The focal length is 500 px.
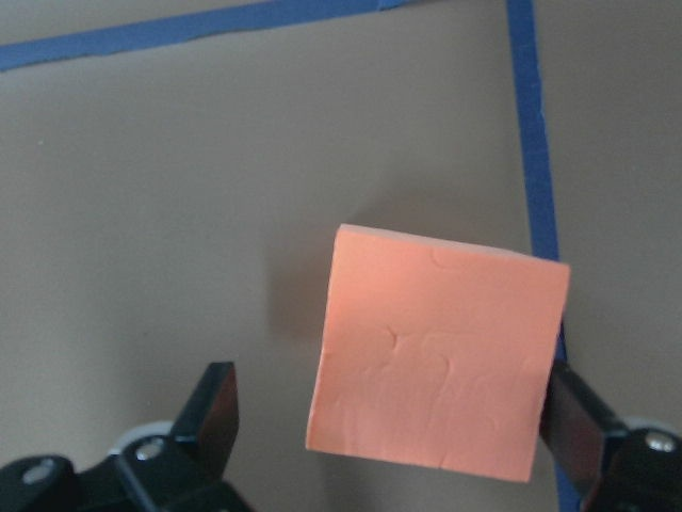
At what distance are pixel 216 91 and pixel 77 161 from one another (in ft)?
0.196

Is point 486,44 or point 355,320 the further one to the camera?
point 486,44

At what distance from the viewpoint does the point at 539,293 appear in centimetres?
13.1

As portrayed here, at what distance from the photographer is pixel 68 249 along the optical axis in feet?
0.630

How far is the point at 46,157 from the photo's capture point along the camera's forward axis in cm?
18.9

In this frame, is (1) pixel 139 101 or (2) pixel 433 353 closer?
(2) pixel 433 353

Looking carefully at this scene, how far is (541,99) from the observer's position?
0.602 ft

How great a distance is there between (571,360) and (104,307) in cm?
18.2

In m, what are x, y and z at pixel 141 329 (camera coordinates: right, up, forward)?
(-0.081, -0.029, 0.194)

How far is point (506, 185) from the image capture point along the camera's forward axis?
0.612 ft

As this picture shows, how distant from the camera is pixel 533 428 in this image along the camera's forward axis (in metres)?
0.133

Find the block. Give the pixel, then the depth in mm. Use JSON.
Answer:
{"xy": [437, 364], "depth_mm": 131}

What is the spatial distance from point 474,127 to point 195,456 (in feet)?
0.469

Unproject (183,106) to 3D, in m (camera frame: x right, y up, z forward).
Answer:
(-0.062, 0.055, 0.186)

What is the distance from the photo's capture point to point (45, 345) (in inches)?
7.71

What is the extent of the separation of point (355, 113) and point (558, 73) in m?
0.076

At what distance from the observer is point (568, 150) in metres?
0.185
